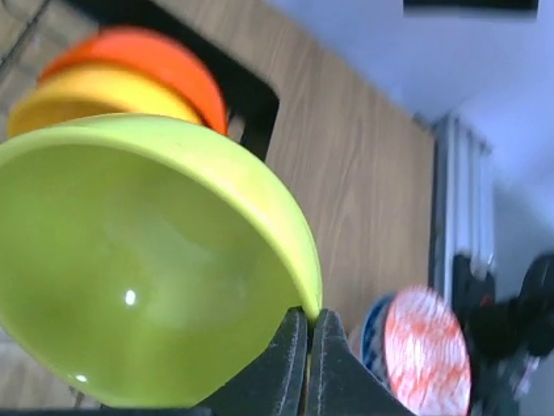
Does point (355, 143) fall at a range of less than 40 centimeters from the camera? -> no
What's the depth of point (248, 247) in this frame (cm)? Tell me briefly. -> The depth of point (248, 247) is 17.5 centimeters.
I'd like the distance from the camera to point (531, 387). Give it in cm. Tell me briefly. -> Point (531, 387) appears at a camera distance of 55.8 centimeters.
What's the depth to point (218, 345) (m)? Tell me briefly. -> From the lens, point (218, 345) is about 0.183 meters away.
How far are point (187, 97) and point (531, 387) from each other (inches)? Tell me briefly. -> In the real scene, point (187, 97) and point (531, 387) are separated by 20.2 inches, point to point.
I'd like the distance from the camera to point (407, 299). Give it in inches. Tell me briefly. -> Point (407, 299) lies at roughly 15.5 inches from the camera.
